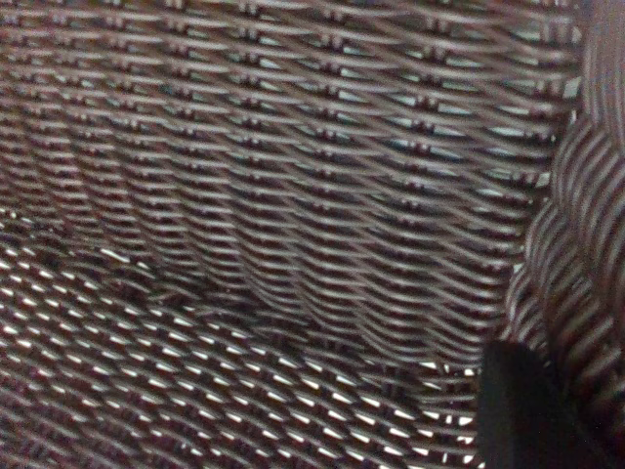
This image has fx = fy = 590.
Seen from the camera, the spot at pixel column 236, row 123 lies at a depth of 7.3 inches.
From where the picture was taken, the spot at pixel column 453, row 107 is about 6.2 inches away.
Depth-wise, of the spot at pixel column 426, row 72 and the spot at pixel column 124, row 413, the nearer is the spot at pixel column 426, row 72.
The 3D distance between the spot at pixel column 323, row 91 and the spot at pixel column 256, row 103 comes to 0.9 inches.
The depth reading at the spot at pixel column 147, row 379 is 8.4 inches.
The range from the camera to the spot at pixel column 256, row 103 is 7.0 inches.
